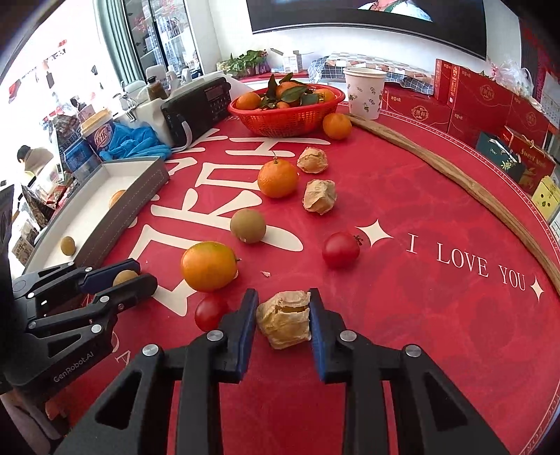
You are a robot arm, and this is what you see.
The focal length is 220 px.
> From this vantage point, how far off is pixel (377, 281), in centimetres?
13.2
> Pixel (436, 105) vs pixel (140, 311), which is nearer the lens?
pixel (140, 311)
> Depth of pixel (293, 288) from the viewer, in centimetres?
13.9
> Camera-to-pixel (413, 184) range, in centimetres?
18.6
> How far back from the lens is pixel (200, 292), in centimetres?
14.5
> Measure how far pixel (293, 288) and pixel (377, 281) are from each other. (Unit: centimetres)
5.7
